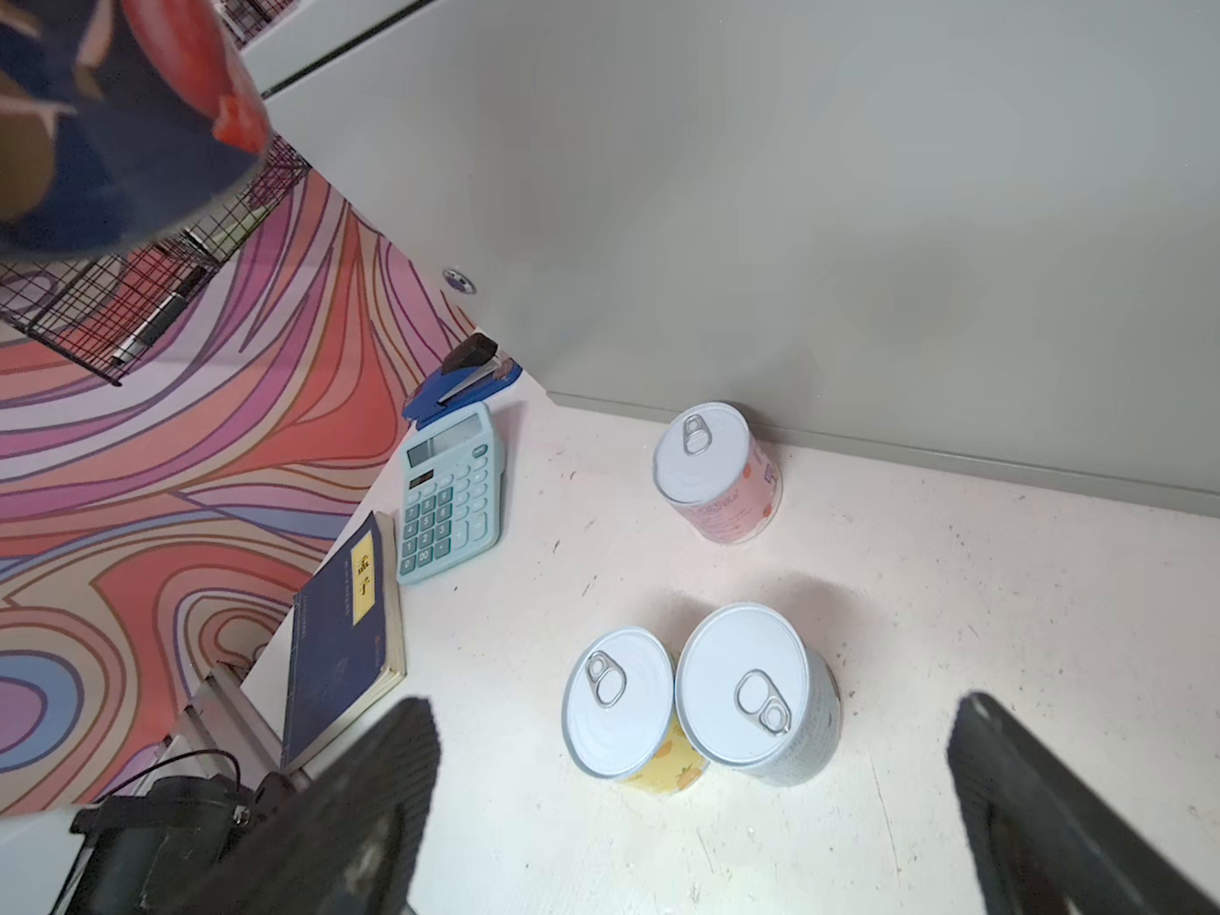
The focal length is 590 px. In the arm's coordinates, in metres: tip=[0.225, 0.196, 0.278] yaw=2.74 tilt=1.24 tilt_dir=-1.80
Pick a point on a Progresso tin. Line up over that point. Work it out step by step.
Progresso tin: at (758, 705)
Spot straight below the gripper: (947, 869)
Gap right in the image ≈ -0.065 m
Gap up in the image ≈ 0.060 m
Image right, in the arm's axes = (cos(yaw), sin(yaw)) = (cos(2.74), sin(2.74)) = (-0.920, 0.391)
Image up, in the arm's axes = (-sin(yaw), cos(yaw)) = (-0.391, -0.920)
Move = gap right * image right + gap up * image up = -0.065 * (-0.920, 0.391) + 0.060 * (-0.391, -0.920) = (0.036, -0.081) m
Goal = tip + move = (0.225, 0.196) + (0.036, -0.081) = (0.261, 0.115) m
Length of the move = sqrt(0.036^2 + (-0.081)^2) = 0.089 m
Lined up already (within 0.02 m)? 0.089 >= 0.02, so no
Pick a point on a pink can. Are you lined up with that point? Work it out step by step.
Pink can: at (712, 468)
Spot straight below the gripper: (947, 869)
Gap right in the image ≈ -0.084 m
Gap up in the image ≈ 0.198 m
Image right, in the arm's axes = (cos(yaw), sin(yaw)) = (cos(2.74), sin(2.74)) = (-0.920, 0.391)
Image up, in the arm's axes = (-sin(yaw), cos(yaw)) = (-0.391, -0.920)
Move = gap right * image right + gap up * image up = -0.084 * (-0.920, 0.391) + 0.198 * (-0.391, -0.920) = (0.000, -0.215) m
Goal = tip + move = (0.225, 0.196) + (0.000, -0.215) = (0.225, -0.019) m
Length of the move = sqrt(0.000^2 + (-0.215)^2) = 0.215 m
Lined up (within 0.02 m)? 0.215 >= 0.02, so no
